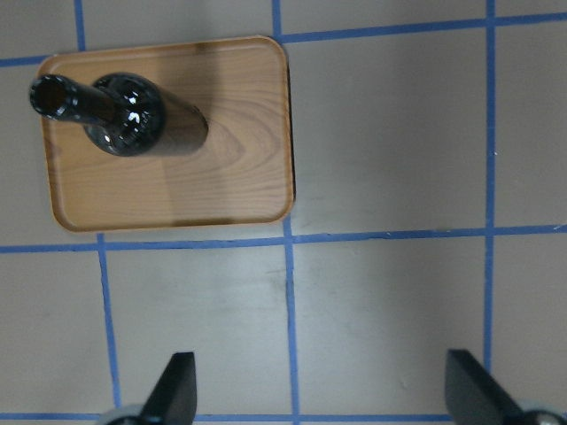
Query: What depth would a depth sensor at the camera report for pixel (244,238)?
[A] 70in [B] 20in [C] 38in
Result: [B] 20in
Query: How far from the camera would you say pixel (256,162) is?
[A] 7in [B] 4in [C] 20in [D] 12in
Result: [C] 20in
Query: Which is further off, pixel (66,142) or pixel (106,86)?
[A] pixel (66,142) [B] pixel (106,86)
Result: [A] pixel (66,142)
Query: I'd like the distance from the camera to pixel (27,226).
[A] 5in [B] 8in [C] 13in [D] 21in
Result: [D] 21in
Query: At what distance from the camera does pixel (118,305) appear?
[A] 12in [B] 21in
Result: [B] 21in
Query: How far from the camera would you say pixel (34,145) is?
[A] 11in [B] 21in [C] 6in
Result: [B] 21in
